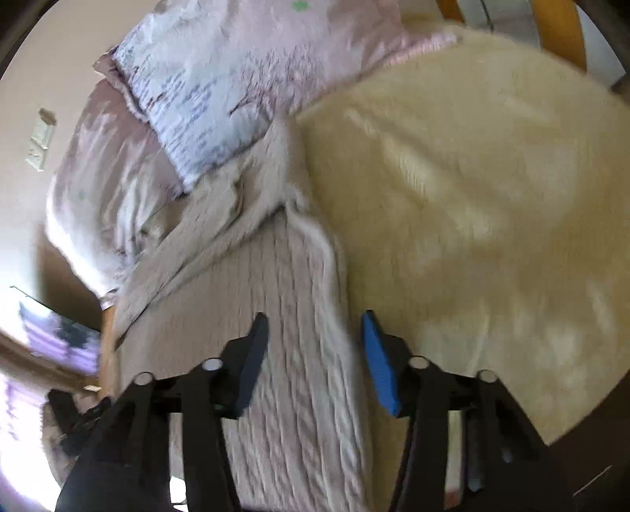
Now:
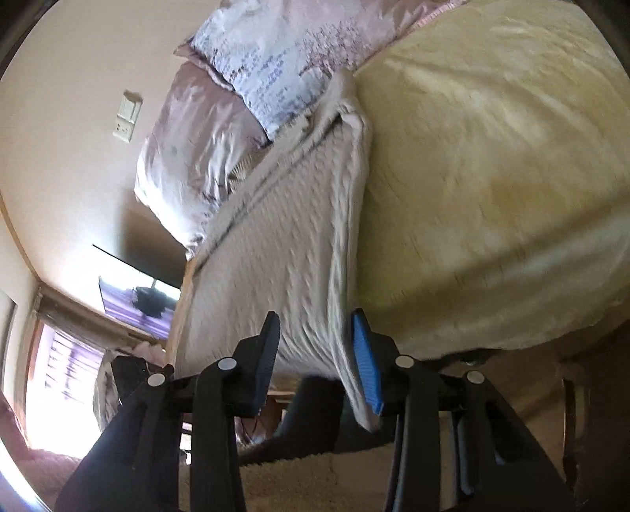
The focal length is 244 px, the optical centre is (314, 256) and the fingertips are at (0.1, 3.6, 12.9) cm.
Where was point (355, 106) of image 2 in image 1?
[308, 198]
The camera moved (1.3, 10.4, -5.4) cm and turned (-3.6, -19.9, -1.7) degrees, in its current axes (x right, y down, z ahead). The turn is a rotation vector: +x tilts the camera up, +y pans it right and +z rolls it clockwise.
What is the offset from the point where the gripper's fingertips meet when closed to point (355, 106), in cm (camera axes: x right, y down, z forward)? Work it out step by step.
Match in image 1: (308, 198)
Lens distortion: too large to triangulate
Depth by eye: about 21.1 cm
Right of the camera: about 4.2 cm
Down from the camera: about -15.2 cm
From the fingertips = (right, down, depth) - fingertips = (4.2, -15.2, 21.1) - (0.1, 3.6, 12.9) = (4.1, -18.8, 8.2) cm
Between the fingers? no
